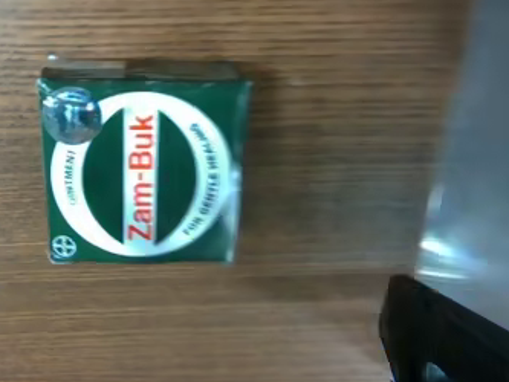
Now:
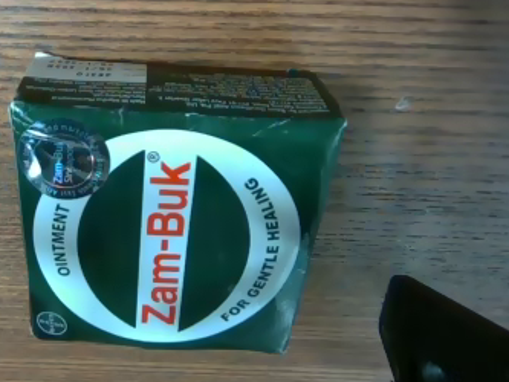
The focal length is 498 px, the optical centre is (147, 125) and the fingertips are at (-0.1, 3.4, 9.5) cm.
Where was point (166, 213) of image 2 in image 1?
[140, 152]
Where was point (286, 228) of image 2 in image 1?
[220, 159]
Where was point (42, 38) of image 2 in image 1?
[52, 47]
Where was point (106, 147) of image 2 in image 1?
[98, 106]
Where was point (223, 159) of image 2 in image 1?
[174, 111]
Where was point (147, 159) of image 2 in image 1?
[126, 113]
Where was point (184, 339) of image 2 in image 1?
[159, 253]
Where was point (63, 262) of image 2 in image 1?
[72, 193]
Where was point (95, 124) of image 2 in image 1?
[92, 91]
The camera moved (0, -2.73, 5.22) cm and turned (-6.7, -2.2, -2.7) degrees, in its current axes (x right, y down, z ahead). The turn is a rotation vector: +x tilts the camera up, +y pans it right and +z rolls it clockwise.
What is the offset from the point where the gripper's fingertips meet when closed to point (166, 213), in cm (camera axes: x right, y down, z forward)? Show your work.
Same point in image 1: (140, 152)
Lens distortion: small
With the camera's turn undone = (140, 152) rotated by (6.7, 2.2, 2.7) degrees = (159, 94)
Parallax in y = 94 - 213 = -119 px
Pixels from centre = 94 - 125 = -31 px
Depth = (focal length * move down - pixels from centre * move ahead) / parallax = (498 * (-2.73) - (-31) * 5.22) / (-119) = (-1359.54 - (-161.82)) / (-119) = -1197.72 / (-119) = 10.1 cm
Right of the camera = (x - centre x) * depth / focal length = (166 - 147) * 10.1 / 498 = 0.4 cm
Down from the camera = (y - centre y) * depth / focal length = (213 - 125) * 10.1 / 498 = 1.8 cm
Offset = (right, down, depth) - fingertips = (0.4, 1.8, 10.1) - (-0.1, 3.4, 9.5) = (0.5, -1.6, 0.6) cm
Between the fingers? maybe
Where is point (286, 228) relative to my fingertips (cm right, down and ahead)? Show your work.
Same point in image 1: (220, 159)
Lens distortion: small
With the camera's turn undone = (220, 159) rotated by (6.7, 2.2, 2.7) degrees = (239, 105)
Parallax in y = 105 - 228 = -123 px
Pixels from centre = 105 - 125 = -20 px
Depth = (focal length * move down - pixels from centre * move ahead) / parallax = (498 * (-2.73) - (-20) * 5.22) / (-123) = (-1359.54 - (-104.4)) / (-123) = -1255.14 / (-123) = 10.2 cm
Right of the camera = (x - centre x) * depth / focal length = (286 - 147) * 10.2 / 498 = 2.8 cm
Down from the camera = (y - centre y) * depth / focal length = (228 - 125) * 10.2 / 498 = 2.1 cm
Offset = (right, down, depth) - fingertips = (2.8, 2.1, 10.2) - (-0.1, 3.4, 9.5) = (2.9, -1.3, 0.7) cm
Between the fingers? maybe
